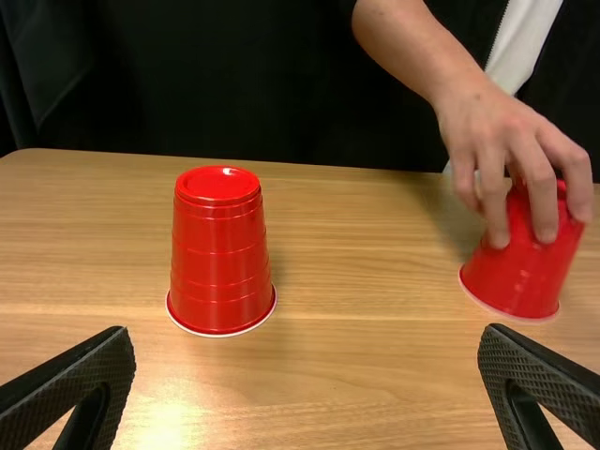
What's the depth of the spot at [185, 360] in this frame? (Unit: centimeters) The depth is 26.9cm.
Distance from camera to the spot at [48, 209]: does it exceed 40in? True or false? False
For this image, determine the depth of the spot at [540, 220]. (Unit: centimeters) 29.0cm, roughly.
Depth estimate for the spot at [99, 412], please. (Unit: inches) Roughly 2.7in from the viewpoint.
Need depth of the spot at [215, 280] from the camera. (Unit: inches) The spot at [215, 280] sits about 10.9in away.
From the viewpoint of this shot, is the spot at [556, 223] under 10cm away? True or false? False
